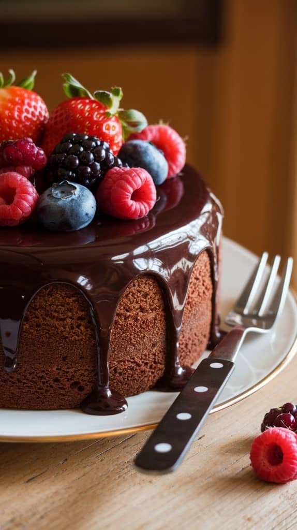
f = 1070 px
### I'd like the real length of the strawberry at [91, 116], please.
1.3 inches

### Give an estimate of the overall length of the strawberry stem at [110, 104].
1.4 inches

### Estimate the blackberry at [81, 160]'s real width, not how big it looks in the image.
0.9 inches

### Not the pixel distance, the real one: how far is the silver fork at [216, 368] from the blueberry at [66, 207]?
2.7 inches

